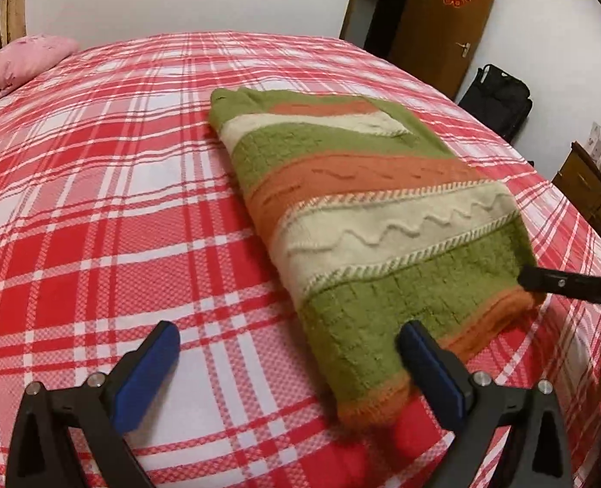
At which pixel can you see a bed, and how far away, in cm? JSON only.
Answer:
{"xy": [79, 221], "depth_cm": 13.6}

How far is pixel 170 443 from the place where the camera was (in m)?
0.076

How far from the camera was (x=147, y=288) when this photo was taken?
0.123 meters

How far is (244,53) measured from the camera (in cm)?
49.5

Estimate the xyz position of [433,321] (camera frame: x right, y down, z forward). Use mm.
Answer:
(64, 37, 112)

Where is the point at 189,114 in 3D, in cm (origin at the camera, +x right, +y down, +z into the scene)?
(-12.3, -14.6, 25.3)

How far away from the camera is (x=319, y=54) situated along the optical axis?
62.0 cm

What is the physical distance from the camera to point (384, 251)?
122mm

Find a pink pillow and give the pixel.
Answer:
(19, 61)

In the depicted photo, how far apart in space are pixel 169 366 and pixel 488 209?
22.6cm

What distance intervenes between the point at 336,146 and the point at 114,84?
394mm

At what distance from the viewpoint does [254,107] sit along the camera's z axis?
22.7cm

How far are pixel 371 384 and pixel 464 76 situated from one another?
258.3cm

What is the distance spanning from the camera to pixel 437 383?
0.072 meters

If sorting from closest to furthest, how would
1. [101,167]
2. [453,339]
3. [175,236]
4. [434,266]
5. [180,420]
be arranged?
[180,420] < [453,339] < [434,266] < [175,236] < [101,167]

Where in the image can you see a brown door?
(446, 17)

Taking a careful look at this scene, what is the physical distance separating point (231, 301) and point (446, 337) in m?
0.110

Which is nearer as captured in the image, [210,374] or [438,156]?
[210,374]

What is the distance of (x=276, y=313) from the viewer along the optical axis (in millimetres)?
132
